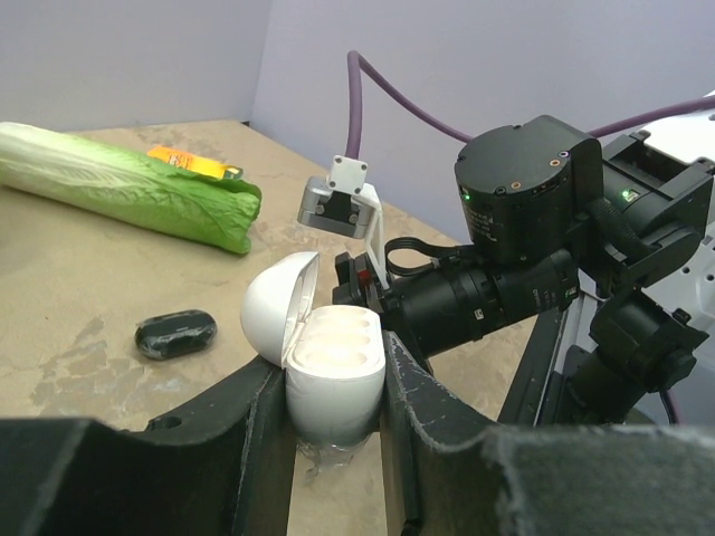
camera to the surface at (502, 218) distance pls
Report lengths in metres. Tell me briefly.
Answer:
The depth of the surface at (502, 218) is 0.219 metres.
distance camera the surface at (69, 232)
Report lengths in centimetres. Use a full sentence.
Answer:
Relative to the camera, the surface at (69, 232) sits at a depth of 45.4 centimetres.
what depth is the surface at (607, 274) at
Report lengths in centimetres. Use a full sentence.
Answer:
From the viewpoint of this photo, the surface at (607, 274) is 26.3 centimetres away.
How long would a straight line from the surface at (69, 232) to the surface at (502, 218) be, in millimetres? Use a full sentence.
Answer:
The actual distance between the surface at (69, 232) and the surface at (502, 218) is close to 447 millimetres.
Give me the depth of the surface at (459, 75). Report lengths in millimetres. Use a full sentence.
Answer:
The z-distance from the camera to the surface at (459, 75) is 711 millimetres.
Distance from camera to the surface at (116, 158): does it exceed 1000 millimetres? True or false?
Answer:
False.
